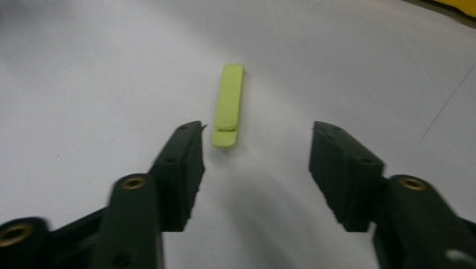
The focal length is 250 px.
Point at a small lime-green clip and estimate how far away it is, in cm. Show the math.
Pixel: (228, 104)
Edges: (217, 104), (240, 107)
Apparent size = sqrt((240 - 217)^2 + (107 - 104)^2) = 23 px
Real size ≈ 1.4 cm
Depth = focal length * real size / apparent size = 250 * 1.4 / 23 = 15.2 cm
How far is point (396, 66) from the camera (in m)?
0.16
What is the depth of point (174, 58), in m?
0.18
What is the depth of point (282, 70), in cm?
16.9
